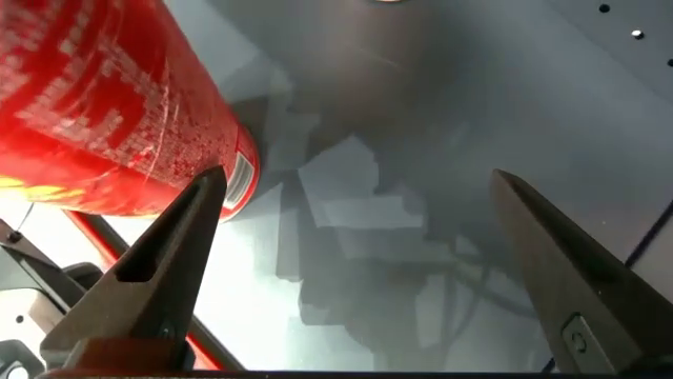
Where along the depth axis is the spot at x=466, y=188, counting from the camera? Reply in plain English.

The distance from the camera to the spot at x=466, y=188 is 0.212m.

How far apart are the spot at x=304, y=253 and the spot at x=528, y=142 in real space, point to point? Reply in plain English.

A string stretched from the spot at x=304, y=253 to the spot at x=528, y=142 would measure 0.159m.

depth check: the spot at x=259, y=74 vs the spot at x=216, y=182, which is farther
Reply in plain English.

Between the spot at x=259, y=74 and the spot at x=216, y=182, the object deeper in the scene is the spot at x=259, y=74.

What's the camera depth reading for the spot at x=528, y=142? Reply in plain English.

Measured from the camera, the spot at x=528, y=142 is 0.221m away.

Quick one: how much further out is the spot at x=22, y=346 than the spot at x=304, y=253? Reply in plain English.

Compared with the spot at x=304, y=253, the spot at x=22, y=346 is farther from the lens by 0.099m.

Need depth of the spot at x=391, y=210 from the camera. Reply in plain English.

The spot at x=391, y=210 appears at a camera distance of 0.207m.

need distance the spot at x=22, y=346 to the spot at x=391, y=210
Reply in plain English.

The spot at x=22, y=346 and the spot at x=391, y=210 are 0.339m apart.

